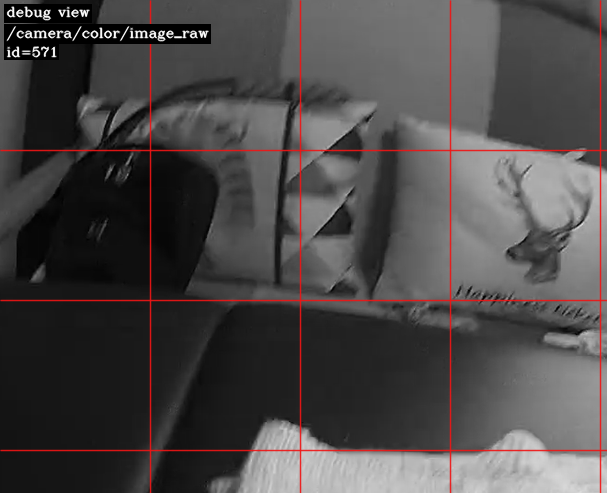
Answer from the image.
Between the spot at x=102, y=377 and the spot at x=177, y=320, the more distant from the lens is the spot at x=177, y=320.
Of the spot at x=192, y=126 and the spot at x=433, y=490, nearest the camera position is the spot at x=433, y=490.
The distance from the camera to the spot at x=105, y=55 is 104 cm.
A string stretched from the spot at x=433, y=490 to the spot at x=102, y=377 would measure 26 cm.
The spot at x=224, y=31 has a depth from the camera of 99 cm.
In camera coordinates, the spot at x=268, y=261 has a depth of 90 cm.
